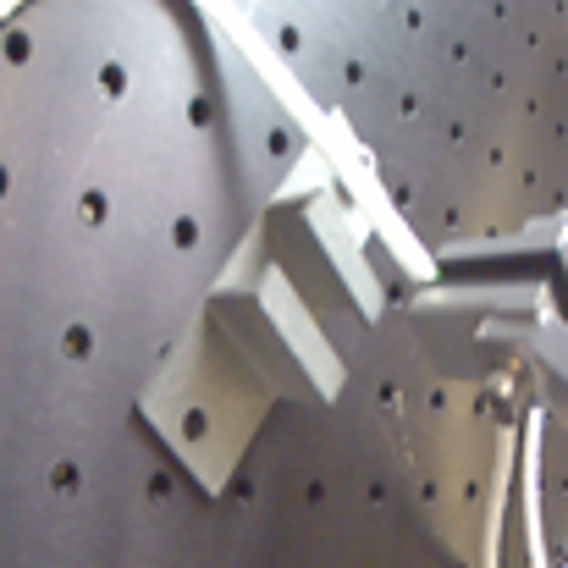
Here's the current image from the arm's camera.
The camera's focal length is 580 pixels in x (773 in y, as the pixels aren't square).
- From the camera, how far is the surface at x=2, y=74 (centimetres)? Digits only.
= 12.2
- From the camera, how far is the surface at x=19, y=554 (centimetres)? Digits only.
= 12.2
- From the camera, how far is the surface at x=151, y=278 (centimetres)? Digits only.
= 14.2
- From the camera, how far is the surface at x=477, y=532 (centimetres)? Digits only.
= 21.0
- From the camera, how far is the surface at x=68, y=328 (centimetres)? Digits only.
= 13.1
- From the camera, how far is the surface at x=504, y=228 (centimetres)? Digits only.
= 22.1
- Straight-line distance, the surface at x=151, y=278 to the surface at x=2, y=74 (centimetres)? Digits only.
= 5.3
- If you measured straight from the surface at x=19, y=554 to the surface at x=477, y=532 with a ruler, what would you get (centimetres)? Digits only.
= 16.5
